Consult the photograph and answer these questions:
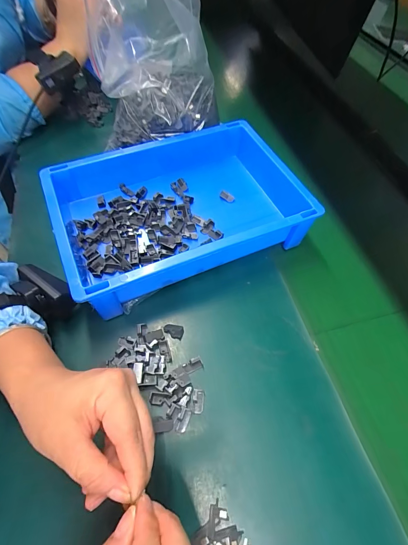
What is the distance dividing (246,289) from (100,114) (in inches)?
18.34

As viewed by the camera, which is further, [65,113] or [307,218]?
[65,113]

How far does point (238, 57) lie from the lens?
1.024 meters

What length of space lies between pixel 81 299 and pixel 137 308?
0.083 metres

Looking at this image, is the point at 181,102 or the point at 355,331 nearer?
the point at 355,331

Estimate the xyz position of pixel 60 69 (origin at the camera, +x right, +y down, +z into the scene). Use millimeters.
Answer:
(-239, -339, 470)

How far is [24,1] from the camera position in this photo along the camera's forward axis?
65.6cm

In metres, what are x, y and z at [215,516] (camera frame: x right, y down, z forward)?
(0.010, 0.209, 0.241)

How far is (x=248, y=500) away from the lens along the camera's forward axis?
24.9 centimetres

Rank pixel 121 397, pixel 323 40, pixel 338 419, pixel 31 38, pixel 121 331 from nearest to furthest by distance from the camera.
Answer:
pixel 121 397, pixel 338 419, pixel 121 331, pixel 31 38, pixel 323 40

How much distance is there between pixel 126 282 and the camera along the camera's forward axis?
0.282m

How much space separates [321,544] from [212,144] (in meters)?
0.478

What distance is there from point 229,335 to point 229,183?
0.236 metres

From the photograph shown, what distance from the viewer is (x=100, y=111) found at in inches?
22.17

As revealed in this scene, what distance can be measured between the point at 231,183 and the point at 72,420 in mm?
367

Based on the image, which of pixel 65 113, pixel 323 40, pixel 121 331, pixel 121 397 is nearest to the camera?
pixel 121 397

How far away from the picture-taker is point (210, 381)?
300 millimetres

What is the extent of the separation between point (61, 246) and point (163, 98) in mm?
256

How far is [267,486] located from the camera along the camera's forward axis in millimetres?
255

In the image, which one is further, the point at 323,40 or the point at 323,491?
the point at 323,40

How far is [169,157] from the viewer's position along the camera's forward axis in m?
0.419

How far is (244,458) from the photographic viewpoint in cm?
26.7

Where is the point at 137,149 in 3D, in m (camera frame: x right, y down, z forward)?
(-0.093, -0.172, 0.393)
